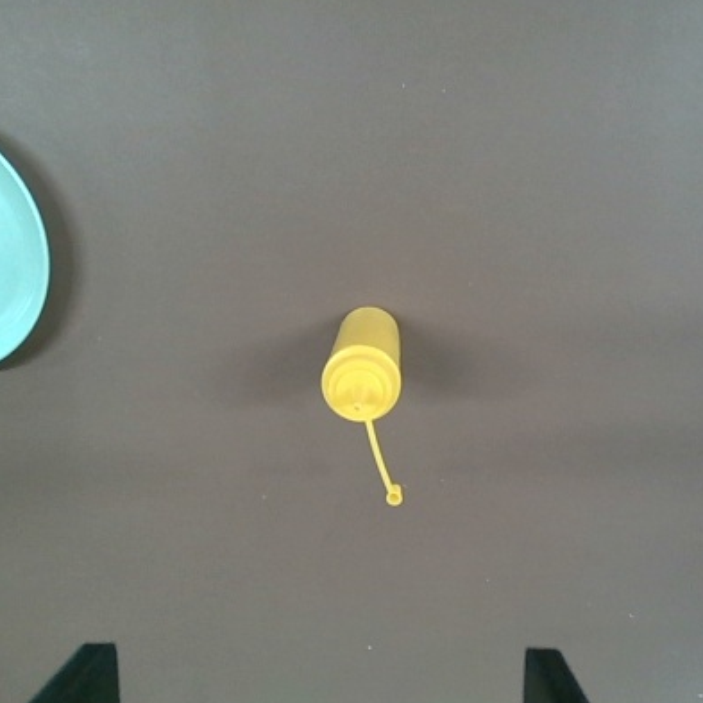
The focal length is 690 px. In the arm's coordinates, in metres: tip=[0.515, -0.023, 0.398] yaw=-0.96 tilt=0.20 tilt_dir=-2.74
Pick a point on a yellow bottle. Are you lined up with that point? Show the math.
Yellow bottle: at (362, 371)
Going straight down, the gripper lands at: (367, 378)
Gap right in the picture ≈ -0.004 m
Gap up in the picture ≈ 0.004 m
Picture right, in the arm's axes = (cos(yaw), sin(yaw)) = (cos(-0.96), sin(-0.96)) = (0.574, -0.819)
Picture up, in the arm's axes = (-sin(yaw), cos(yaw)) = (0.819, 0.574)
Move = gap right * picture right + gap up * picture up = -0.004 * (0.574, -0.819) + 0.004 * (0.819, 0.574) = (0.001, 0.006) m
New position = tip + move = (0.515, -0.023) + (0.001, 0.006) = (0.516, -0.017) m
Length of the move = sqrt(0.001^2 + 0.006^2) = 0.006 m
Lined up (within 0.02 m)? 0.006 < 0.02, so yes
